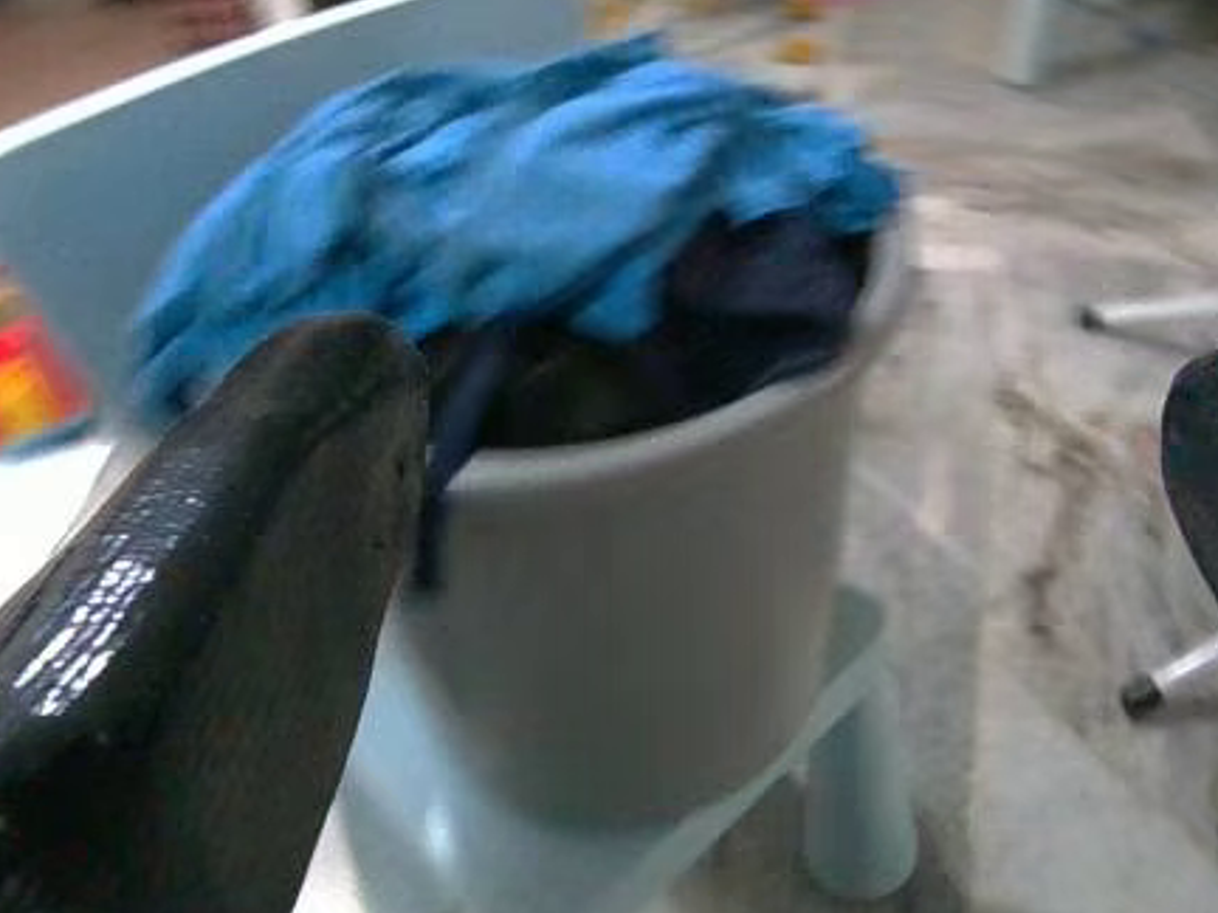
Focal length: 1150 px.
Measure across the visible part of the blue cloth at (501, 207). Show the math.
True span ≈ 29.9 cm
Endpoints: (165, 264), (863, 148)
Span in pixels = √((863 − 165)² + (264 − 148)²) = 708 px
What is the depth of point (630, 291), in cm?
43.4
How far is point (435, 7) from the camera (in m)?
0.677
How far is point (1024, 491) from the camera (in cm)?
120.3
